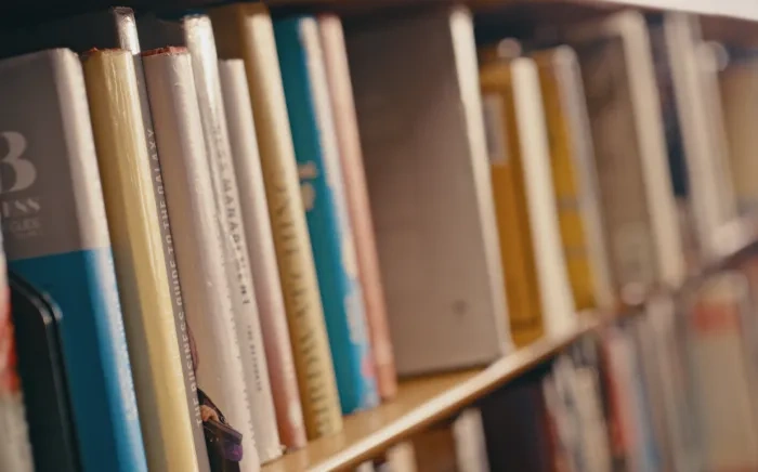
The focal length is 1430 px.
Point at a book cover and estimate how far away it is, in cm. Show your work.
Position in the image: (225, 212)
Edge pixels: (186, 14), (268, 456)
Span in pixels = √((268 − 186)² + (456 − 14)²) = 450 px
Actual span ≈ 23.1 cm
Depth = focal length × actual span ÷ span in pixels = 1430 × 23.1 ÷ 450 = 73.4 cm
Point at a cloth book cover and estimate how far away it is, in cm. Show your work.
Position in the image: (326, 209)
Edge pixels: (293, 17), (362, 407)
Span in pixels = √((362 − 293)² + (407 − 17)²) = 396 px
Actual span ≈ 23.1 cm
Depth = focal length × actual span ÷ span in pixels = 1430 × 23.1 ÷ 396 = 83.4 cm
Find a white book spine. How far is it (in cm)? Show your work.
Position in the image: (258, 258)
Edge pixels: (235, 60), (281, 453)
Span in pixels = √((281 − 235)² + (453 − 60)²) = 396 px
Actual span ≈ 21.2 cm
Depth = focal length × actual span ÷ span in pixels = 1430 × 21.2 ÷ 396 = 76.6 cm
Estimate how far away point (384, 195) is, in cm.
97.2
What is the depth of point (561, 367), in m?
1.074
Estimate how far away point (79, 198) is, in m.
0.658
